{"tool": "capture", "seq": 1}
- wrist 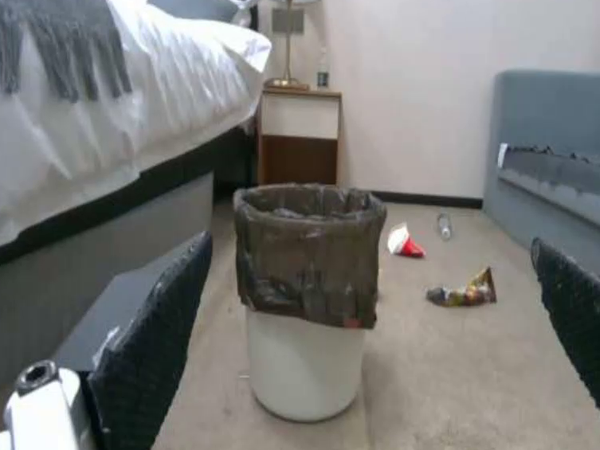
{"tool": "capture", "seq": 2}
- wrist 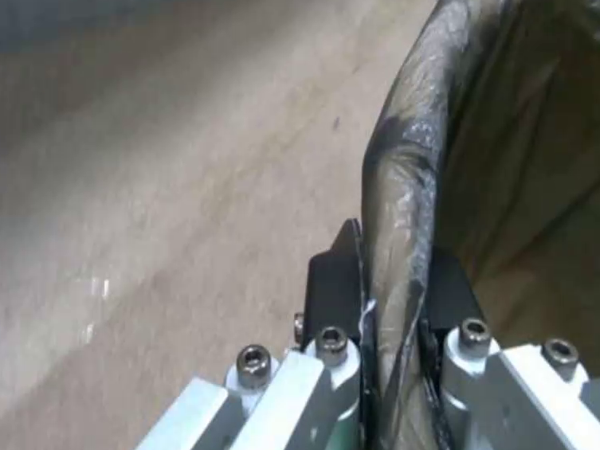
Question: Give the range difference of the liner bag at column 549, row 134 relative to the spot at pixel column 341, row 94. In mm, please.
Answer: -327

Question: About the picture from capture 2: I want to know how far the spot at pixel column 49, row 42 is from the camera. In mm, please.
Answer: 418

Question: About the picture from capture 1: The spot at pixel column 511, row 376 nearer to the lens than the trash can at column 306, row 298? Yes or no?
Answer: No.

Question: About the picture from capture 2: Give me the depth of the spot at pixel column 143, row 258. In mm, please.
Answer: 323

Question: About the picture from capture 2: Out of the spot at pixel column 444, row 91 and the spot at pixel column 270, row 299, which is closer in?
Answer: spot at pixel column 444, row 91

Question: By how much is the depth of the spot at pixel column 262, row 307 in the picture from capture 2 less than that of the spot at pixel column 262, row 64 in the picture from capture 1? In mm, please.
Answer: 1194

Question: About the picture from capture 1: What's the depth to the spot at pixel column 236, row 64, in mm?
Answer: 1495

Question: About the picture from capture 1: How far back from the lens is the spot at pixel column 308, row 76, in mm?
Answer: 1990

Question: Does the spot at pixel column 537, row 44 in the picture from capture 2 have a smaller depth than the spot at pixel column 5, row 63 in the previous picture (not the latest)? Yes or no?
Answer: Yes.

